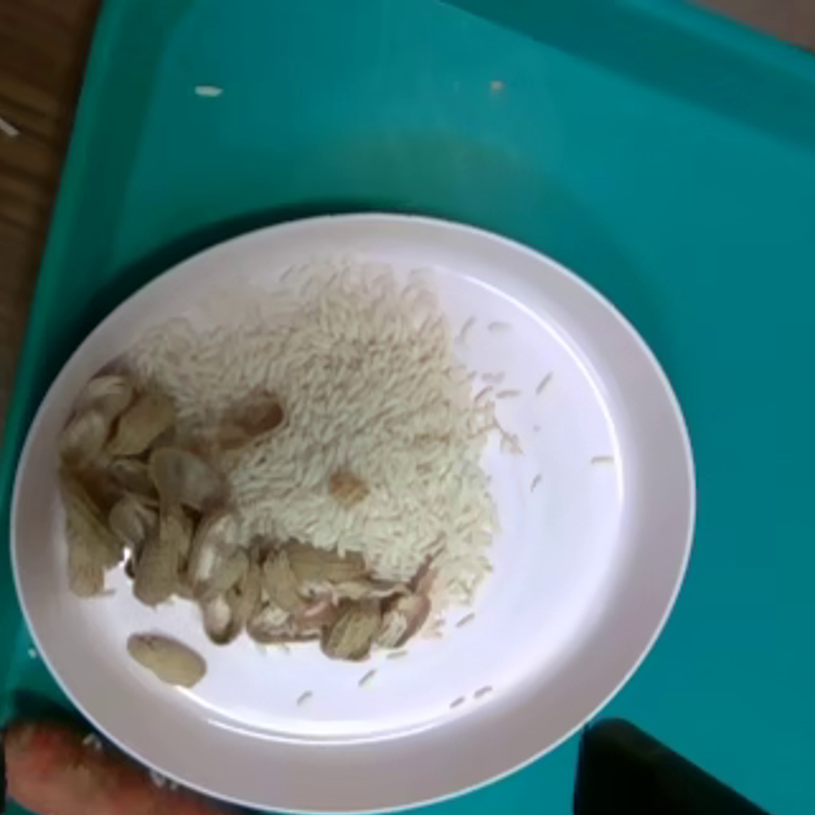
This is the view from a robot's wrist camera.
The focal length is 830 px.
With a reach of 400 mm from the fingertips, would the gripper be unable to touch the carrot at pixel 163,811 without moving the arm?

Nope.

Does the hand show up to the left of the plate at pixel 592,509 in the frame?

Yep.

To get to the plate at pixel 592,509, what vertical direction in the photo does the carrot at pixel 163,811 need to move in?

up

